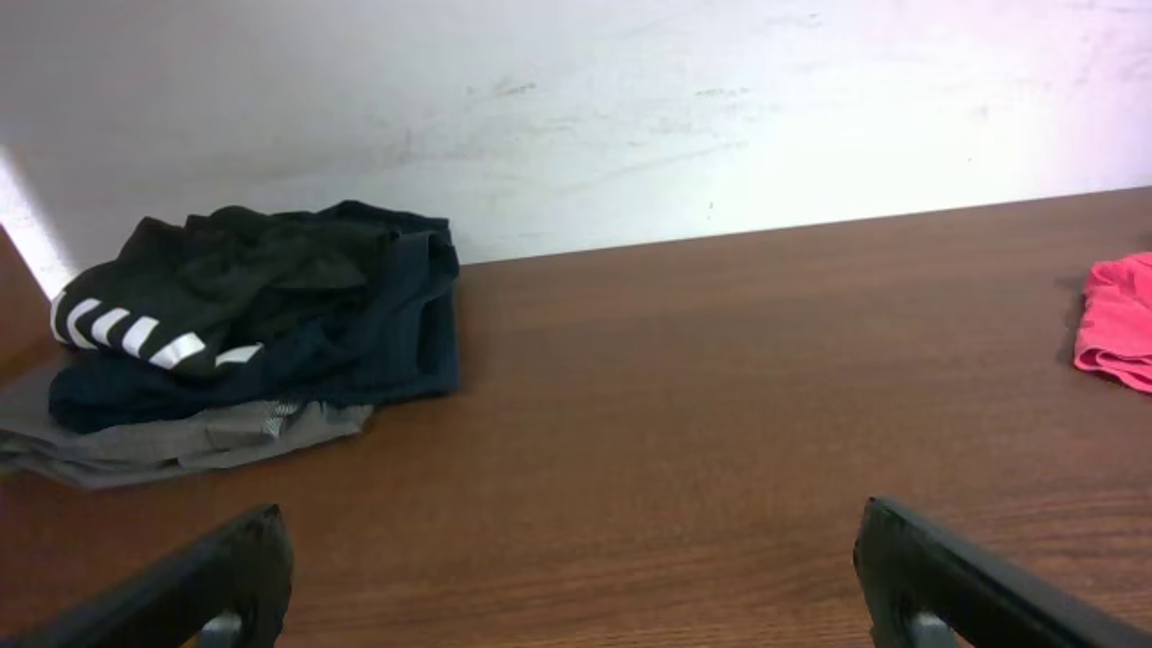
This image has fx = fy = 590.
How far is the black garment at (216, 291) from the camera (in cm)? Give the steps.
Actual size ≈ 21.6 cm
Edge pixels: (63, 291), (369, 291)
Size in pixels = 369 - 63 = 306 px
Depth = focal length · actual size / size in pixels = 590 · 21.6 / 306 = 41.6 cm
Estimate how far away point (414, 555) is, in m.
0.307
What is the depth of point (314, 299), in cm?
41.6
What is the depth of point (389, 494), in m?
0.349
